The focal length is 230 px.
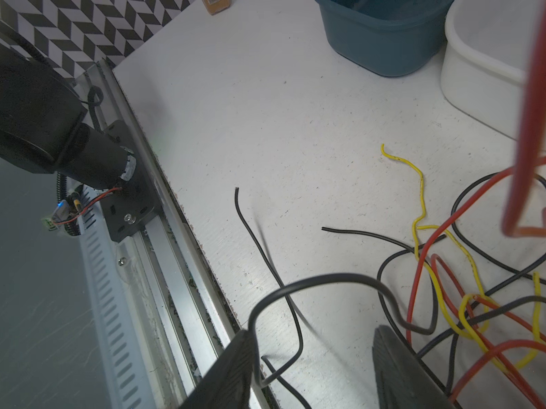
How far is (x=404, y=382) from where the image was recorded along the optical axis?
0.06 m

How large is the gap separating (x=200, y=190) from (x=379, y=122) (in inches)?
9.33

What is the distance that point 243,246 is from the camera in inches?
10.13

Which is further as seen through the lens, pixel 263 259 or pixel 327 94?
pixel 327 94

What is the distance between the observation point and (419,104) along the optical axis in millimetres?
241

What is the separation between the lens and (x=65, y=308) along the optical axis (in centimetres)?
30.6

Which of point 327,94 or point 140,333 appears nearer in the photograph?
point 140,333

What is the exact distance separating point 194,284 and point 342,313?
16.0 centimetres

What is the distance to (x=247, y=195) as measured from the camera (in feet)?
0.94

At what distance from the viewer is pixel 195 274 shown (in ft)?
0.85

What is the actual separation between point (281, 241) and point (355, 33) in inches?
9.17

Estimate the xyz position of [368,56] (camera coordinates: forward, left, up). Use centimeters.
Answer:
(26.0, -11.3, 16.3)

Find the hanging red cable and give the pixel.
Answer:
(539, 106)

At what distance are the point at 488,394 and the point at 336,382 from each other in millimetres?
102

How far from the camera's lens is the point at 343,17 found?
24.8cm

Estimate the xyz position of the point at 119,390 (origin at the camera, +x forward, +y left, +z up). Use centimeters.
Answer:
(23.4, 14.7, -16.9)

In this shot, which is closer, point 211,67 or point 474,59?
point 474,59

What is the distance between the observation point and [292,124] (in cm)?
30.3
